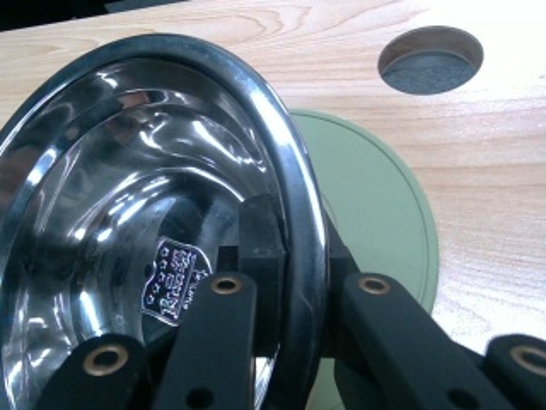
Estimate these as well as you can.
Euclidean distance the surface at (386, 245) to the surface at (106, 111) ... 5.0 inches.
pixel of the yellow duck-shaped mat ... Not in frame.
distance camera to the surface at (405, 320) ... 2.5 inches.
